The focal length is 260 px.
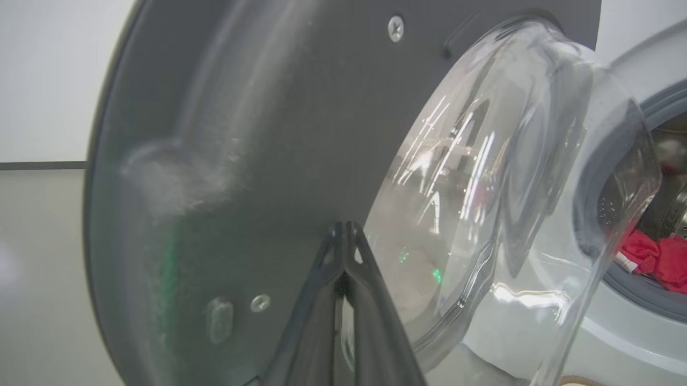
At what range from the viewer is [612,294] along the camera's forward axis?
0.388 meters

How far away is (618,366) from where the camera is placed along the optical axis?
0.399 meters

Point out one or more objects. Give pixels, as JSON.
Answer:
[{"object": "door", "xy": [257, 133]}]
